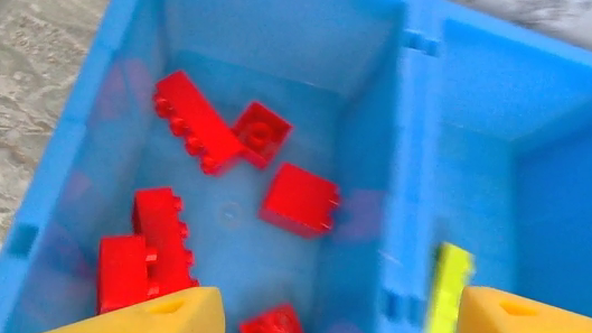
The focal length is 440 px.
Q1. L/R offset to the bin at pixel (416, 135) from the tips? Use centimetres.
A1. 3.7cm right.

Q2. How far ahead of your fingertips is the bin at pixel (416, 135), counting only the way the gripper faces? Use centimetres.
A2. Approx. 12.8cm.

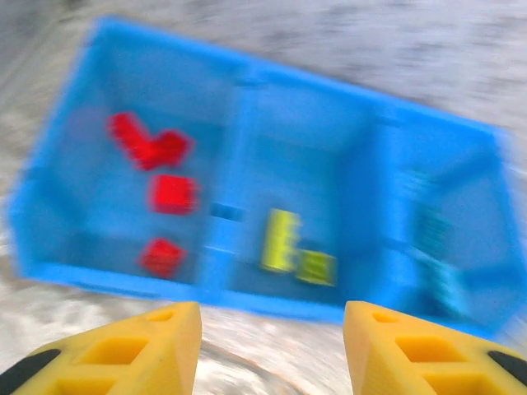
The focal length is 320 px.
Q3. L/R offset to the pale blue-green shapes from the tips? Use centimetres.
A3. 20.6cm right.

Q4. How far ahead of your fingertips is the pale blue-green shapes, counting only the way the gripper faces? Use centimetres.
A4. Approx. 27.4cm.

